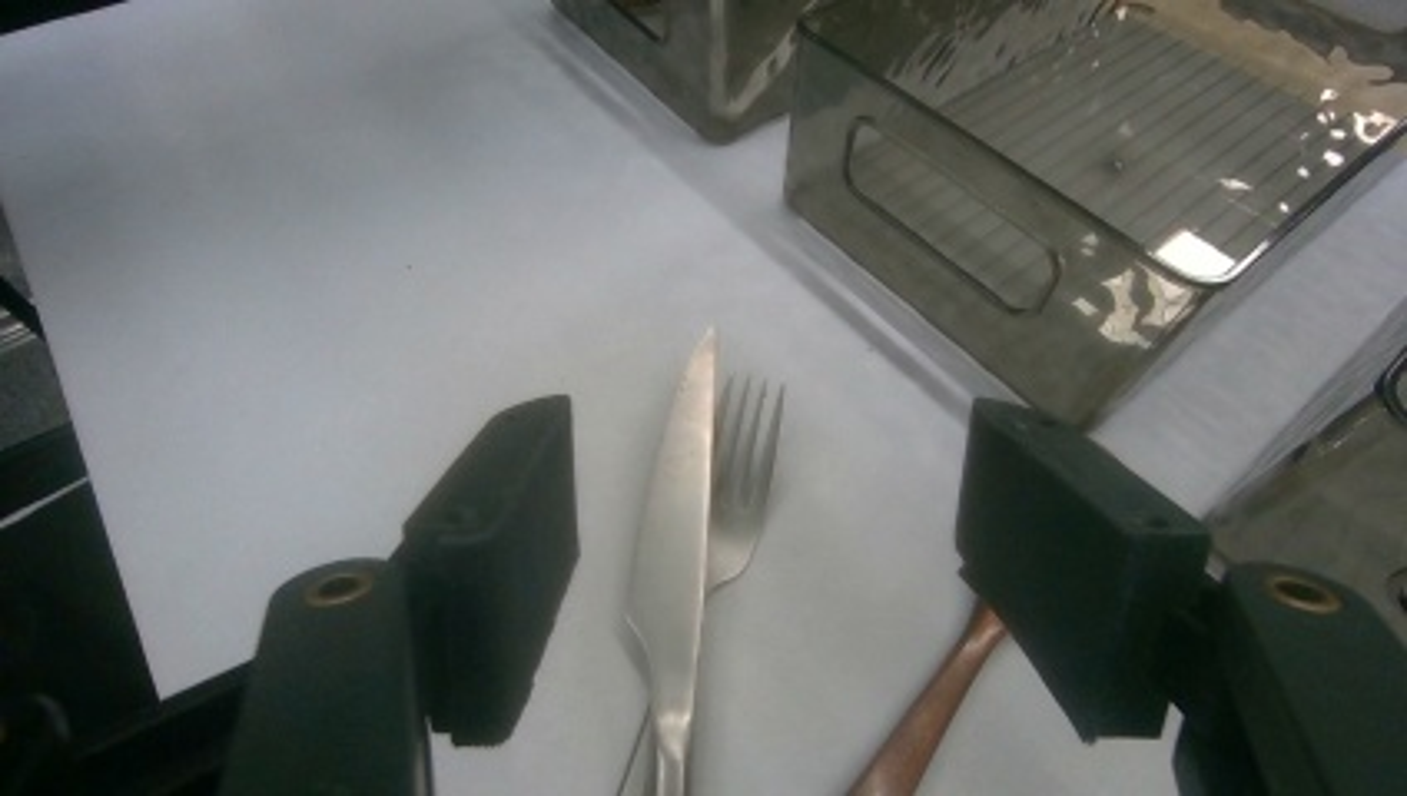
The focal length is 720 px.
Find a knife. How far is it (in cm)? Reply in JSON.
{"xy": [671, 545], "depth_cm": 20.2}
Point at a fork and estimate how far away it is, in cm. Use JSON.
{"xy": [744, 462], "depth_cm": 23.1}
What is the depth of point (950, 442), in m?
0.239
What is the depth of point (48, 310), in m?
0.272
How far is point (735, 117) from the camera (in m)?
0.311
